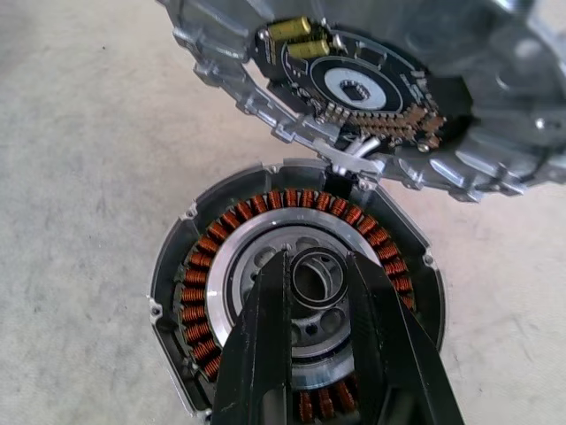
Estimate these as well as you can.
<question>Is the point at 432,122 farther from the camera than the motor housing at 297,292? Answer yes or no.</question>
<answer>no</answer>
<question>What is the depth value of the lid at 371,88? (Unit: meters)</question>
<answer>about 0.070m</answer>
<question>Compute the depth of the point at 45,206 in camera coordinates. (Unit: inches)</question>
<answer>about 5.4in</answer>
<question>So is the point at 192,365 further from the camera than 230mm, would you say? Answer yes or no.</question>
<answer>no</answer>
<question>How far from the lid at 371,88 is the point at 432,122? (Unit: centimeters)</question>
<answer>about 1.4cm</answer>
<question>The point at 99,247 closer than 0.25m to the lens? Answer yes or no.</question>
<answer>yes</answer>
